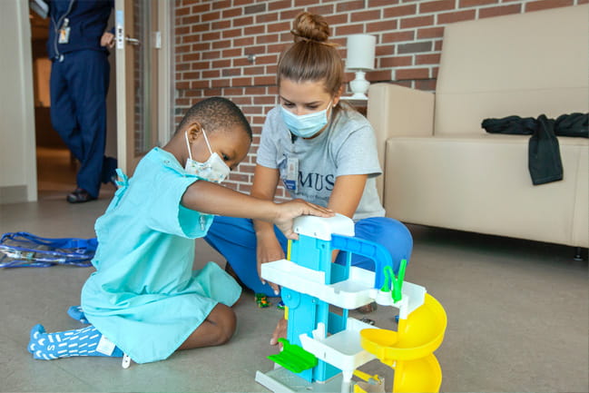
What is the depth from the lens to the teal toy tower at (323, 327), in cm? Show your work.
Edges: (339, 215), (340, 392)
Real size across the view ≈ 30.4 cm
Apparent size = sqrt((340 - 339)^2 + (392 - 215)^2) = 177 px
Focal length ≈ 460 px
Distance from the camera = focal length * real size / apparent size = 460 * 30.4 / 177 = 79.0 cm
